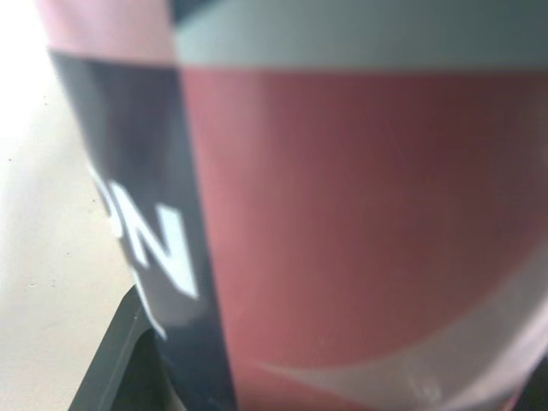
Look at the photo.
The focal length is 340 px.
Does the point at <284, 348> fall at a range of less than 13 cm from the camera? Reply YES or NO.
YES
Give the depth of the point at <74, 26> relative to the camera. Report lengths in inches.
About 3.1 in from the camera.
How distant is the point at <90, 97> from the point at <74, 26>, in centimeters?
Best guess: 1.6 cm.
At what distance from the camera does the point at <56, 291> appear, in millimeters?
It's roughly 126 mm from the lens.
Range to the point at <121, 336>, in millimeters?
Its depth is about 65 mm.
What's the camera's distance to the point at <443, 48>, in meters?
Roughly 0.045 m.
